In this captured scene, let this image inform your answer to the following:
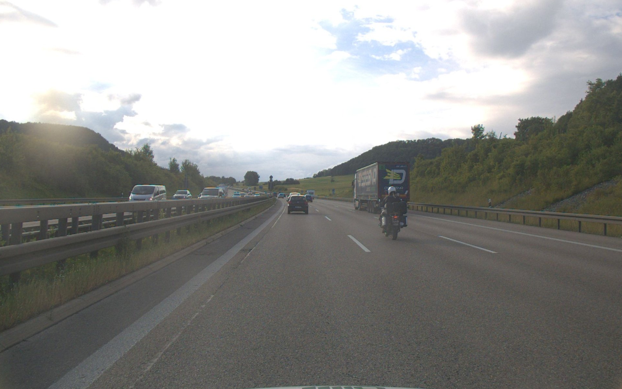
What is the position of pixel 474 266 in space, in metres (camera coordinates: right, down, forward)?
(3.58, 1.49, 11.49)

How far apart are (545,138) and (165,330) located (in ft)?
188

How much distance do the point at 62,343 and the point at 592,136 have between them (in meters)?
49.7

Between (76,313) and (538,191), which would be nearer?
(76,313)

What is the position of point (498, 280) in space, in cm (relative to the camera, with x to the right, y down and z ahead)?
(341, 149, 955)

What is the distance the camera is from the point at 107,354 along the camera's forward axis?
5.06 metres

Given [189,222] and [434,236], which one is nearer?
[189,222]

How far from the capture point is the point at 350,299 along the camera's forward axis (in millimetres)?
7782

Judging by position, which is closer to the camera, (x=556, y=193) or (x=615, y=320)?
(x=615, y=320)

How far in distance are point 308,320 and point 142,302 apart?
8.15ft

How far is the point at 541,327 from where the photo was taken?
610 cm

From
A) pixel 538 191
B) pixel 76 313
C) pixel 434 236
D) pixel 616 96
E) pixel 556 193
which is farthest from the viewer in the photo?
pixel 616 96

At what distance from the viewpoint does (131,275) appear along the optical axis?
9131 millimetres

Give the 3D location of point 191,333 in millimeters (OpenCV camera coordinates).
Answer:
(-1299, 1446, 5742)

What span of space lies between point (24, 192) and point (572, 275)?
4985cm

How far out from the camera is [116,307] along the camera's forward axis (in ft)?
23.3

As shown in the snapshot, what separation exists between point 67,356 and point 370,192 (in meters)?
41.3

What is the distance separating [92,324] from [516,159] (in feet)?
163

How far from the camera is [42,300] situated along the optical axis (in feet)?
21.1

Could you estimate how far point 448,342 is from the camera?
5476mm

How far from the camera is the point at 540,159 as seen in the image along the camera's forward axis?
158ft

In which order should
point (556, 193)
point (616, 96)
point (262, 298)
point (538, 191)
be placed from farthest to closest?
point (616, 96) → point (538, 191) → point (556, 193) → point (262, 298)

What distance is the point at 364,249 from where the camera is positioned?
14.8 meters
